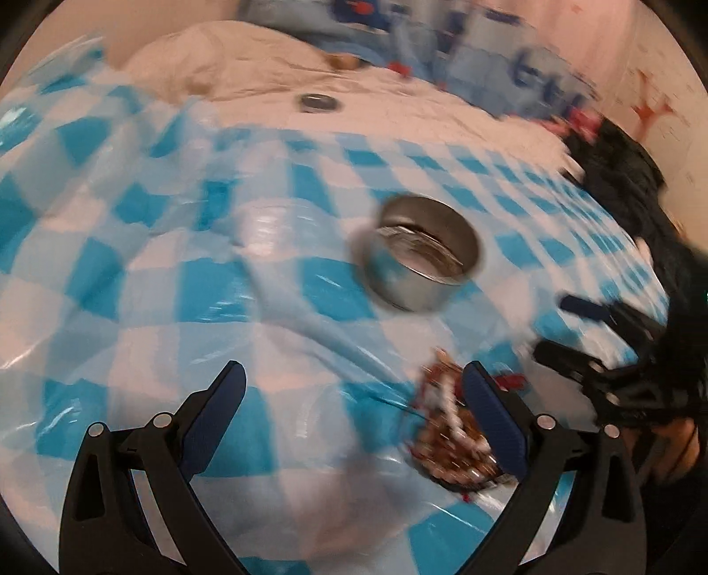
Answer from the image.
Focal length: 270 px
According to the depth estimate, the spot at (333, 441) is 0.145 meters from the camera.
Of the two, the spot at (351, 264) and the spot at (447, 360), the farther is the spot at (351, 264).
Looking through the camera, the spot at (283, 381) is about 0.165 meters away.
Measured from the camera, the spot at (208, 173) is 0.221 meters away.
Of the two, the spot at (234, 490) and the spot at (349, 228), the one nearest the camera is the spot at (234, 490).
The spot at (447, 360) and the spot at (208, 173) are 0.271 meters apart.
